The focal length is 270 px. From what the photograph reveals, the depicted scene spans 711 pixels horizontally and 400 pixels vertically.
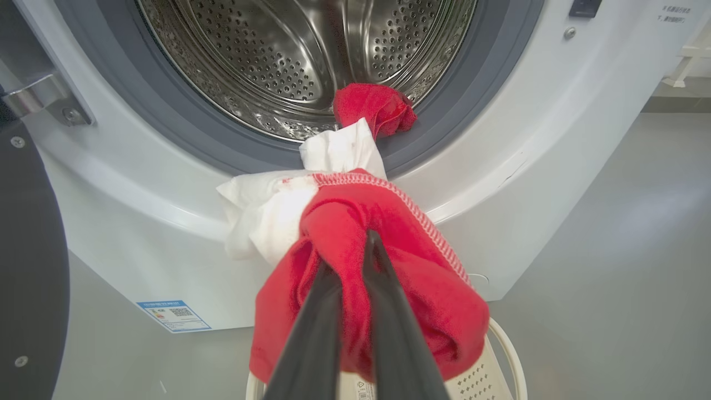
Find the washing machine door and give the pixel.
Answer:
(28, 267)

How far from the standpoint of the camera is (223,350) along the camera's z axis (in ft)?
1.389

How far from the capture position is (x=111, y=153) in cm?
21.3

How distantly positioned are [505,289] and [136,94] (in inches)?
20.94

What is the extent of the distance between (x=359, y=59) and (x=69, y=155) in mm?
443

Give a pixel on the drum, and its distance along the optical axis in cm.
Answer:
[277,55], 47.9 cm

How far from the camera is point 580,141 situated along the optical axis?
0.244 metres

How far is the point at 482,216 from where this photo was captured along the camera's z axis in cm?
30.1

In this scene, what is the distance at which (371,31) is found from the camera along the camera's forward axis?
18.60 inches

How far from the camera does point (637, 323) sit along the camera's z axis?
43.2 centimetres

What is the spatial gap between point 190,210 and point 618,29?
15.48 inches

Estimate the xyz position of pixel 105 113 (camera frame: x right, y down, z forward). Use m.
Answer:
(-0.188, -0.061, 0.193)

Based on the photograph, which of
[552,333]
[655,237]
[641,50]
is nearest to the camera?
[641,50]

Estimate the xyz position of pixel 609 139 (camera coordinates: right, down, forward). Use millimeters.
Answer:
(240, -52, 245)

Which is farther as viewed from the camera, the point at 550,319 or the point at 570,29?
the point at 550,319

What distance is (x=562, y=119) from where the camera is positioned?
0.233 meters

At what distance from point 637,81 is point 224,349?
60.1 centimetres

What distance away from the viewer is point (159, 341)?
431 mm
